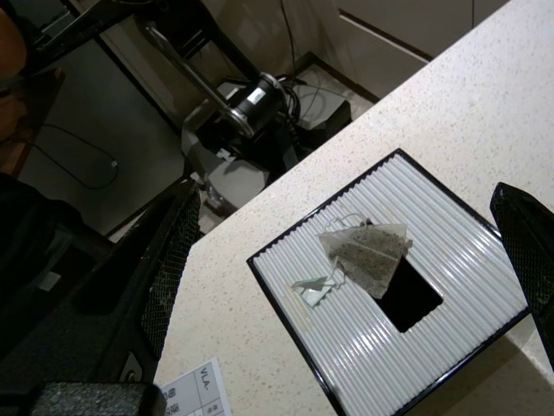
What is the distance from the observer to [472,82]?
0.464 m

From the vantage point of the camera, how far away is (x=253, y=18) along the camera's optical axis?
156.5 centimetres

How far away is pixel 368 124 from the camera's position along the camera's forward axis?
0.493 m

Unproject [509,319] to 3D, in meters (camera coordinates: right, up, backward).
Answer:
(0.119, -0.057, -0.190)

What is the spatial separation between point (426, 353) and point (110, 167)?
1.699 meters

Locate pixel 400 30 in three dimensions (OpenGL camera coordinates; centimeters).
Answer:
(35.0, 50.3, -109.4)

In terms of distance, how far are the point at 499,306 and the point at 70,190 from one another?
1748 millimetres

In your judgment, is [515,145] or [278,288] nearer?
[278,288]

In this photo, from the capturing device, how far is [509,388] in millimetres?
295

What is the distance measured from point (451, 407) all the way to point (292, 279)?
0.612 ft

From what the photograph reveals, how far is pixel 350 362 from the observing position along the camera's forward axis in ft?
0.681

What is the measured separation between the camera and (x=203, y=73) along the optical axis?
1.595m

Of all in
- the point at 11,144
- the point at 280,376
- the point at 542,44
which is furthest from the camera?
the point at 11,144

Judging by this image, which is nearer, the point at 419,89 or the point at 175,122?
the point at 419,89

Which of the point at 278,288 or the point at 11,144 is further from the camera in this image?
the point at 11,144

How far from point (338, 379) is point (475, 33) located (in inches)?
19.53

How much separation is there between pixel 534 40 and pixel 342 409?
1.622ft

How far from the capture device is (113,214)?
184.1cm

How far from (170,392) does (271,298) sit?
228mm

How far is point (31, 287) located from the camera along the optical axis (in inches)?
20.25

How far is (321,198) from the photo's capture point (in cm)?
46.4

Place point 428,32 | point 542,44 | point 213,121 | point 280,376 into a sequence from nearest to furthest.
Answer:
1. point 280,376
2. point 542,44
3. point 428,32
4. point 213,121

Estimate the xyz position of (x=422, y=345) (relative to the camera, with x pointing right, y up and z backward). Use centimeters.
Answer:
(7.6, -7.2, -19.9)
